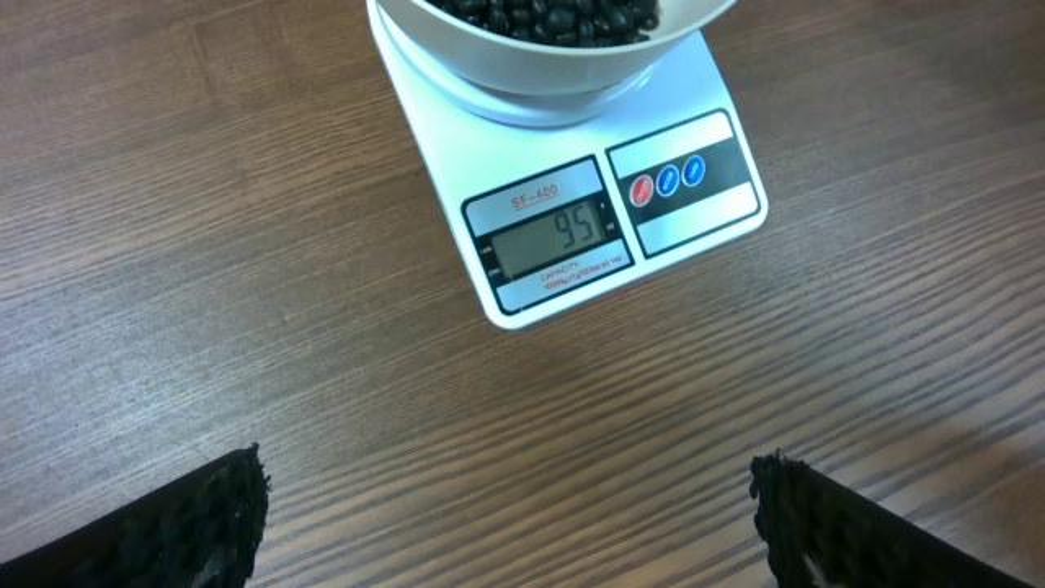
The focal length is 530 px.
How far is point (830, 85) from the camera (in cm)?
29.6
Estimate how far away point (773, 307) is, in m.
0.275
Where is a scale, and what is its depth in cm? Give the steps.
Location: (600, 182)
Edge pixels: (430, 169), (713, 57)
Apparent size = √((713 - 430)² + (169 - 57)²) = 304 px
True size ≈ 15.0 cm
Depth = focal length × true size / apparent size = 530 × 15.0 / 304 = 26.2 cm
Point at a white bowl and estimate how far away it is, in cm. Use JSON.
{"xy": [524, 67], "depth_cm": 17.7}
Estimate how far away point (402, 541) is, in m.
0.237
